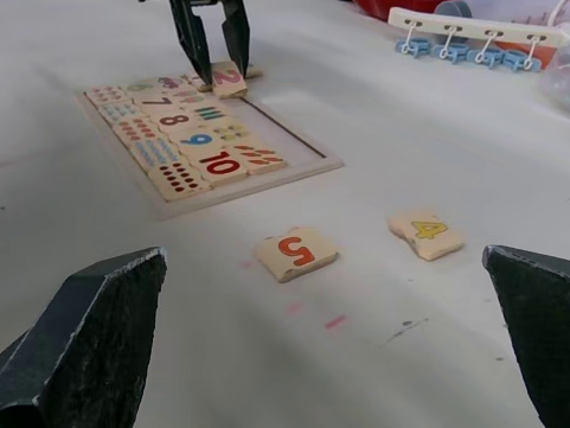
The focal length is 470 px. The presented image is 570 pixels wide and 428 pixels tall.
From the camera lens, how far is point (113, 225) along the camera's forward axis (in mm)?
251

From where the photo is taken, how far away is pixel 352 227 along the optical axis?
260 millimetres

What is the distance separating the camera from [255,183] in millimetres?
289

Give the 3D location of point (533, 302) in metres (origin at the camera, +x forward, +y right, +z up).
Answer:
(0.083, 0.046, -0.016)

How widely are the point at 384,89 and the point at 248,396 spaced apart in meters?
0.335

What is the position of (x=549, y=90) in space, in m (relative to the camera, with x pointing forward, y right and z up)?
(0.417, 0.238, 0.111)

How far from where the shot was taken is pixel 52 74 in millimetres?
425

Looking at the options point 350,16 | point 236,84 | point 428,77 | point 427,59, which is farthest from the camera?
point 350,16

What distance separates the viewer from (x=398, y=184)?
29.9 centimetres

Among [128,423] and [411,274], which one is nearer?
[128,423]

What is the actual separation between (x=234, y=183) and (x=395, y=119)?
0.163 m

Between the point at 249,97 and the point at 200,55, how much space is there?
5.2cm

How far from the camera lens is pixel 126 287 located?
80 mm

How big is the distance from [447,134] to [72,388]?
34.8 centimetres

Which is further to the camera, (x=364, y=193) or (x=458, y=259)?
(x=364, y=193)

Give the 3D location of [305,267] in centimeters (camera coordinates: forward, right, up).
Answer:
(22.5, 1.0, -2.6)

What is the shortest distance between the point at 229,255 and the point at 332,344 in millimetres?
73

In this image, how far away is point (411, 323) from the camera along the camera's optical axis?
0.204 m

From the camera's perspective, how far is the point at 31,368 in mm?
58

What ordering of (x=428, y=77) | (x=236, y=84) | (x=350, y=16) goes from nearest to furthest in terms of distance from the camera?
(x=236, y=84) → (x=428, y=77) → (x=350, y=16)

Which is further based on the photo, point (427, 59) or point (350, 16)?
point (350, 16)

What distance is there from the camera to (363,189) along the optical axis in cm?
29.2

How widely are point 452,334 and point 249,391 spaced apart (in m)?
0.092
